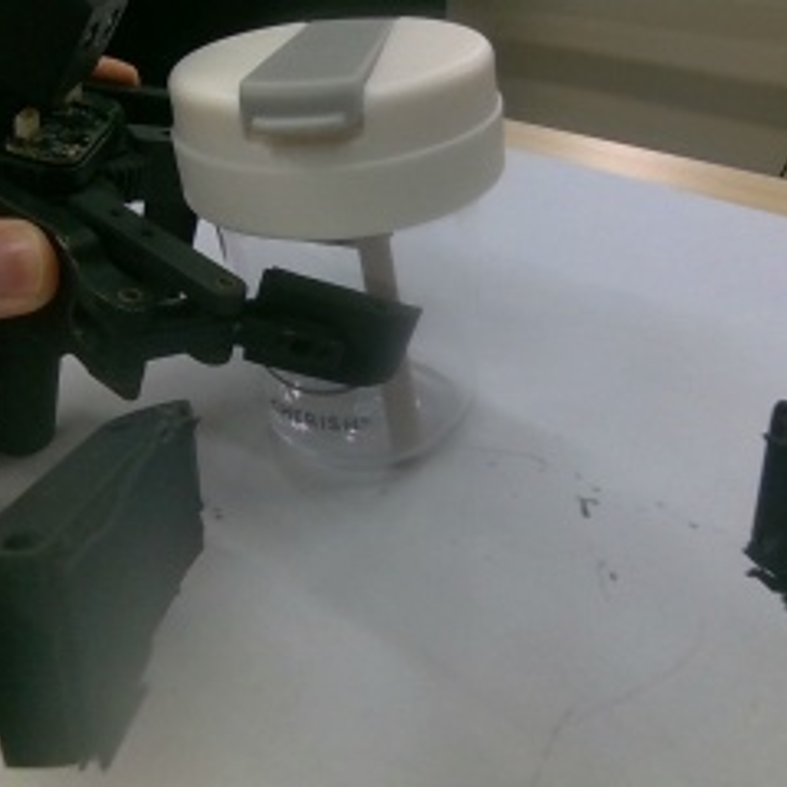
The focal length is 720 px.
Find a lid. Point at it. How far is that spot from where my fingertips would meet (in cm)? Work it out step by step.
Where the fingertips would meet: at (468, 434), depth ~ 11.2 cm
Lid: at (339, 139), depth ~ 14.6 cm
Ahead = object depth - fingertip depth = 14.6 - 11.2 = 3.4 cm
Right of the fingertips ~ -2.4 cm
Down from the fingertips ~ -5.8 cm
Distance = sqrt(ahead**2 + right**2 + down**2) = sqrt(3.4**2 + (-2.4)**2 + (-5.8)**2) = 7.1 cm
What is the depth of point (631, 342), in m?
0.271
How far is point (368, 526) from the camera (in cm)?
20.5
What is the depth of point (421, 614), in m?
0.181
